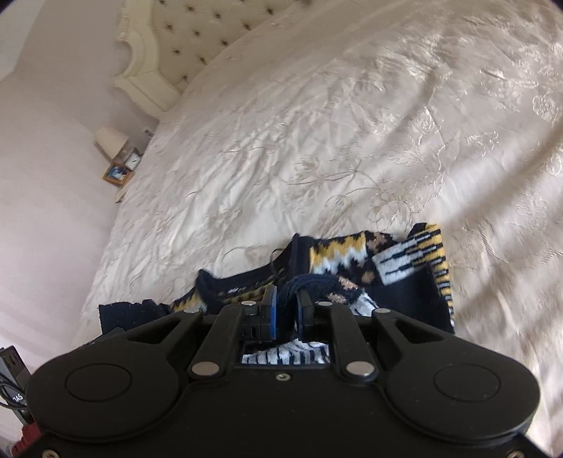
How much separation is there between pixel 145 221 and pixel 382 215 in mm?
681

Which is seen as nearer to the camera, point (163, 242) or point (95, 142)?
point (163, 242)

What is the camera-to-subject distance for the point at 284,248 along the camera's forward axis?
0.328 meters

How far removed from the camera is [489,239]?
0.592ft

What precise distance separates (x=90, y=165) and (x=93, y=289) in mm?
1264

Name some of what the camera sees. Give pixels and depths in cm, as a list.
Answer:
- small knitted sweater [387, 261]: 22.4 cm

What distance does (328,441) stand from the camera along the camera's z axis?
0.036 meters

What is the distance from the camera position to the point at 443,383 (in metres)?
0.045

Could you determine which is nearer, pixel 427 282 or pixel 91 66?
pixel 427 282

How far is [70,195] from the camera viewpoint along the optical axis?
1.278 meters

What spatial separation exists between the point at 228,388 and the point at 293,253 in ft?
0.787

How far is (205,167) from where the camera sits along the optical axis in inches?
24.34

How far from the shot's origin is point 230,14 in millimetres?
1024

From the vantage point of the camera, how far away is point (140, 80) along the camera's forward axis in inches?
49.48

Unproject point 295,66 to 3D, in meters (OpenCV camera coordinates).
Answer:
(0.031, -0.471, 0.649)

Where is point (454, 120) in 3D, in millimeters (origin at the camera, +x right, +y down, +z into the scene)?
(213, -138, 257)

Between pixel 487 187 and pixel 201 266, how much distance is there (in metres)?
0.415
